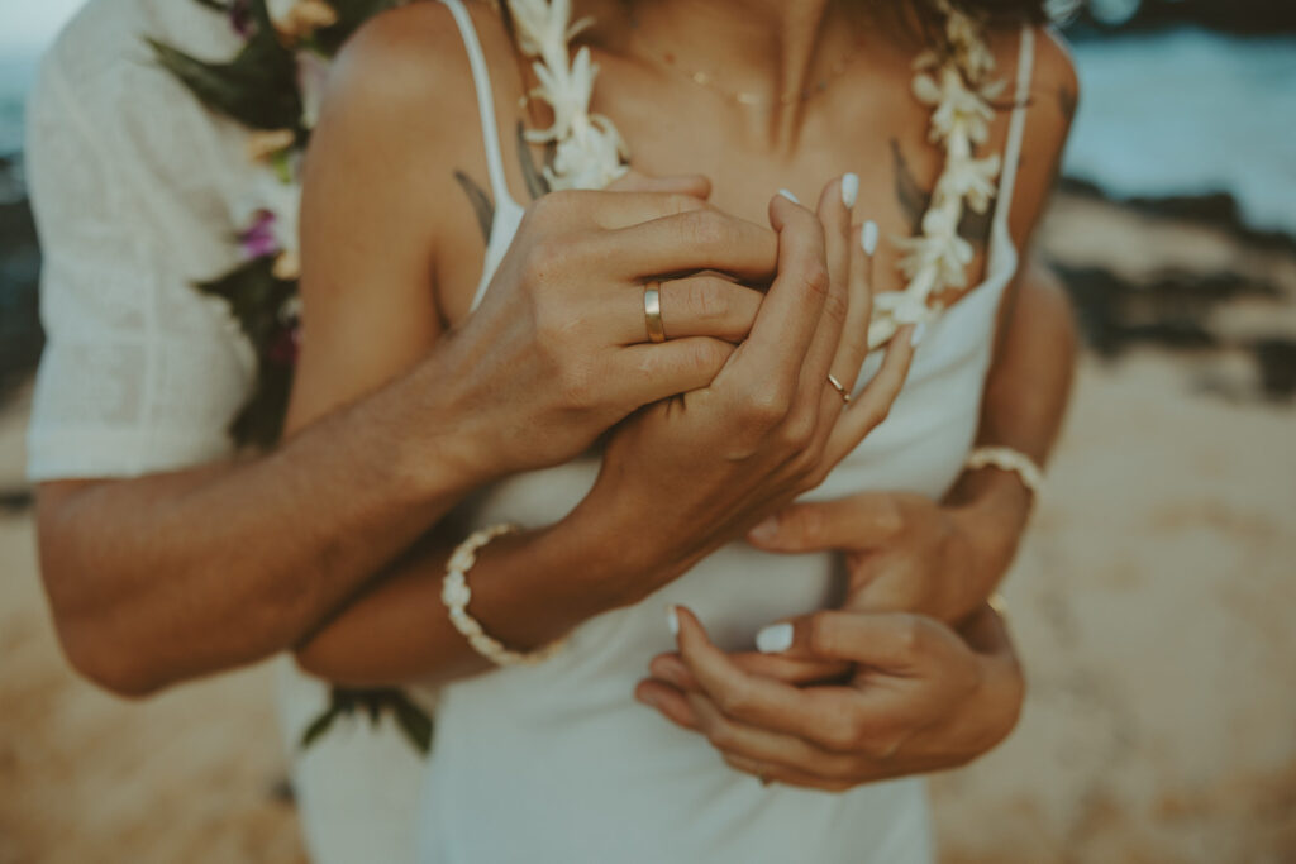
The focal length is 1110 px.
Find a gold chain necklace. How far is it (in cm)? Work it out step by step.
Location: (756, 98)
Opposite edges: (652, 53), (839, 76)
Apparent size = √((839 − 652)² + (76 − 53)²) = 188 px
True size ≈ 8.5 cm
Distance = focal length × true size ÷ apparent size = 1110 × 8.5 ÷ 188 = 50.2 cm
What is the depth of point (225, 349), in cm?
52.2
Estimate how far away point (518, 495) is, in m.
0.471
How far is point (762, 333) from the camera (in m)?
0.360
